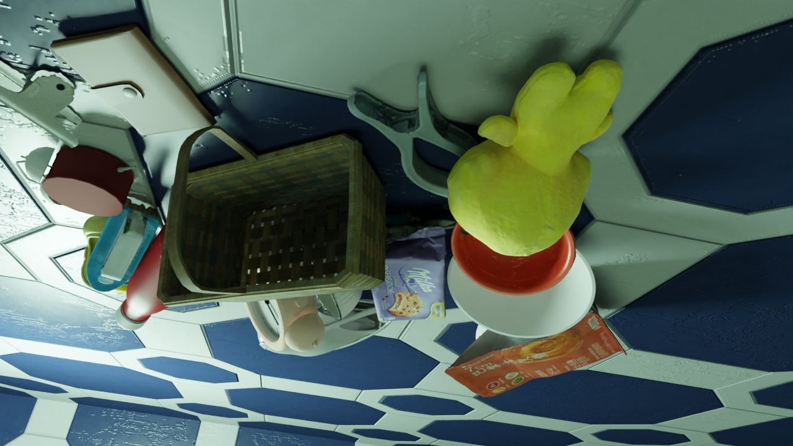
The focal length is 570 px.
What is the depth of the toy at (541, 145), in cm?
48.0
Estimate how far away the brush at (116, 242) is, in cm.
70.9
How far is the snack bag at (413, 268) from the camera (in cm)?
70.4
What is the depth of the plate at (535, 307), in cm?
69.8
